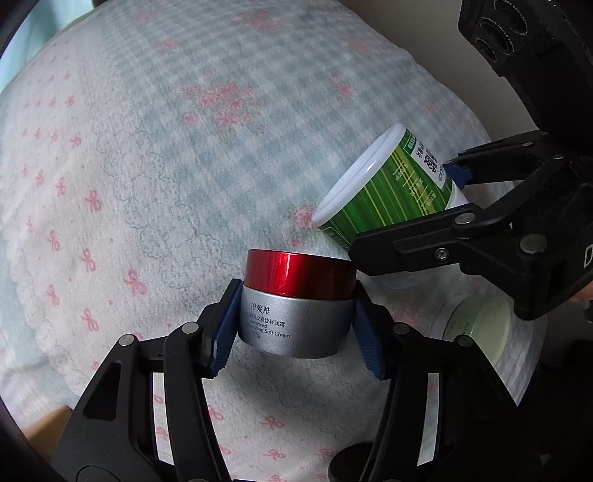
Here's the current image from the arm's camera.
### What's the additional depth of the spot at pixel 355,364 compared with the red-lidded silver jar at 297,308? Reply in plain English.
Something like 1.8 inches.

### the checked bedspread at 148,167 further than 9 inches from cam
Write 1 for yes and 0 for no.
0

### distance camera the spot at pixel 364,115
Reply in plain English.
Depth: 6.1 inches.

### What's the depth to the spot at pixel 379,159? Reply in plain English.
Looks like 3.1 inches.

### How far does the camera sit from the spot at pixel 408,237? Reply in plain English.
2.9 inches from the camera.

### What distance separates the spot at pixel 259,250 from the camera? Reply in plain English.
I'd estimate 3.6 inches.

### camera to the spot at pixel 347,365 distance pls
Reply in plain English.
Looks like 4.9 inches.

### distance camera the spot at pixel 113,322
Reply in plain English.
That's 3.7 inches.

